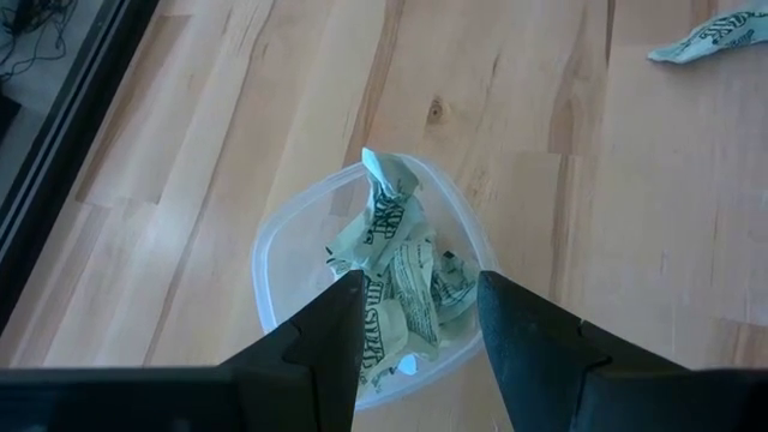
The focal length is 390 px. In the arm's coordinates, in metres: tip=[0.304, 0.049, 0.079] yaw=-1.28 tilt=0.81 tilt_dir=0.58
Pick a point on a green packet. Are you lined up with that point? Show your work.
Green packet: at (737, 29)
Going straight down, the gripper lands at: (453, 321)
Error right in the image ≈ 0.134 m
Error up in the image ≈ 0.119 m
Image right, in the arm's axes = (cos(yaw), sin(yaw)) = (cos(-1.28), sin(-1.28)) = (0.287, -0.958)
Image up, in the arm's axes = (-sin(yaw), cos(yaw)) = (0.958, 0.287)
Move = error right · image right + error up · image up = 0.134 · (0.287, -0.958) + 0.119 · (0.958, 0.287) = (0.152, -0.094) m
Goal = tip + move = (0.304, 0.049) + (0.152, -0.094) = (0.456, -0.045) m
Length of the move = √(0.152² + (-0.094)²) = 0.179 m
Lined up (within 0.02 m)? 0.179 ≥ 0.02, so no
